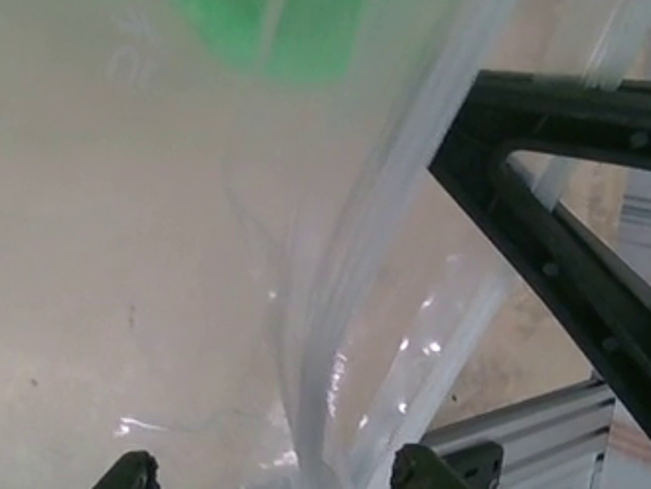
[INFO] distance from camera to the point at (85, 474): 36.5 cm
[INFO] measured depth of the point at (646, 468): 78.1 cm
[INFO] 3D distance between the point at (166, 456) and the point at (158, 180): 14.4 cm
